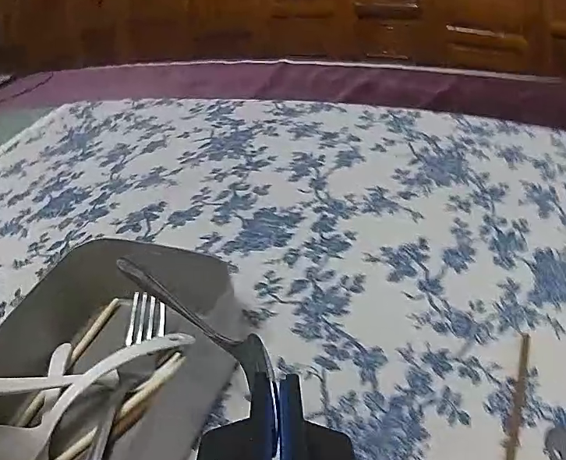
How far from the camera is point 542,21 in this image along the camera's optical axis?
0.957 m

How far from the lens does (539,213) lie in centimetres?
37.5

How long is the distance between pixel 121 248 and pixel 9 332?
0.298 feet

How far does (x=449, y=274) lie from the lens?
32.4 centimetres

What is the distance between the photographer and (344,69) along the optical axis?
1.058 m

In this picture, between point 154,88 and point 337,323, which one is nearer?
point 337,323

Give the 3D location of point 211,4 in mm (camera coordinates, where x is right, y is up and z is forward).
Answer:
(-198, 644, 1249)

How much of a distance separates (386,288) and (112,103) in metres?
0.559

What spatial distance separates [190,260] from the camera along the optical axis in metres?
0.279

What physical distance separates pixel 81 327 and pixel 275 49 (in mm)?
1081

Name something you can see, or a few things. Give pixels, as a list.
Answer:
- metal utensil [176, 304]

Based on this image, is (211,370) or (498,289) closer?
(211,370)

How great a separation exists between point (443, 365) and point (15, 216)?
433mm

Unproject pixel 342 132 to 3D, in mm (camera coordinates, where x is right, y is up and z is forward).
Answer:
(67, 110, 529)

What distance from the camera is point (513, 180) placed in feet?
1.387

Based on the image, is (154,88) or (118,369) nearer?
(118,369)

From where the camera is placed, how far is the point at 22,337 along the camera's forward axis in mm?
257

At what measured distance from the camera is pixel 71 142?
0.598 metres
